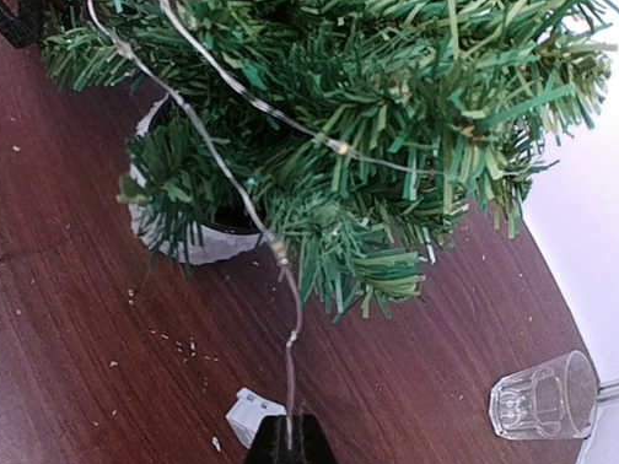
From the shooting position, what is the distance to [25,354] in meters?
0.18

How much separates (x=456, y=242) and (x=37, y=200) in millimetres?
394

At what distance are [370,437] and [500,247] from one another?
312 millimetres

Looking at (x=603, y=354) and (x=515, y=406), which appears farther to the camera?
(x=603, y=354)

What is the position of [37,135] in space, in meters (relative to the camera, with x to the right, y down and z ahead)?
(-0.179, -0.062, 0.228)

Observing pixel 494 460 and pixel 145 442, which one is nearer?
pixel 145 442

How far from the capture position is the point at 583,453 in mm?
482

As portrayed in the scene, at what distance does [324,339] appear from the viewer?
0.29m

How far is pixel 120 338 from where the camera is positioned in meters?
0.22

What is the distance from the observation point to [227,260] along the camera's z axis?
0.28 metres

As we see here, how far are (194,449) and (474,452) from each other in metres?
0.26

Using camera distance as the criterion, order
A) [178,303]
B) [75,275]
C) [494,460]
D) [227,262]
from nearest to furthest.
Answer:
[75,275] < [178,303] < [227,262] < [494,460]

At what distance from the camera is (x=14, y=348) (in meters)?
0.18

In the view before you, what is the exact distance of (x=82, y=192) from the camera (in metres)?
0.23

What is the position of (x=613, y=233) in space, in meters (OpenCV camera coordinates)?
(0.449, 0.009, 0.503)

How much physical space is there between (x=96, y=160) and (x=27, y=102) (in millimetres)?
69

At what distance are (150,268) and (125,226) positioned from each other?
3.1cm

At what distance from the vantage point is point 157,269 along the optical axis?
0.25 metres

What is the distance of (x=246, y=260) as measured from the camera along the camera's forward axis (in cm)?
28.4

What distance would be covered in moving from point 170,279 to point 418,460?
0.24 meters

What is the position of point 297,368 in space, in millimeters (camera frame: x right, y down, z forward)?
(-7, 93, 274)

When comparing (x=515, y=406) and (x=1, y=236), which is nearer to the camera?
(x=1, y=236)

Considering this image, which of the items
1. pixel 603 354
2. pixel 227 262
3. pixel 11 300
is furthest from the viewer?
pixel 603 354
